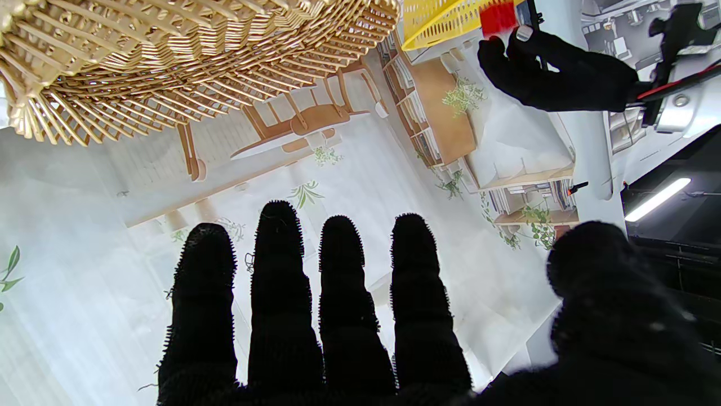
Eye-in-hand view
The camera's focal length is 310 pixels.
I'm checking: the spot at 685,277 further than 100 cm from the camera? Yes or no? yes
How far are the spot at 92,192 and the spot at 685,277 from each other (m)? 4.891 m
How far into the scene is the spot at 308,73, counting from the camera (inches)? 14.7 in
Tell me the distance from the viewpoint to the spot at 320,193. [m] 0.743 m
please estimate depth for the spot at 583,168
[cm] 181.2 cm
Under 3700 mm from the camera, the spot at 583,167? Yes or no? yes
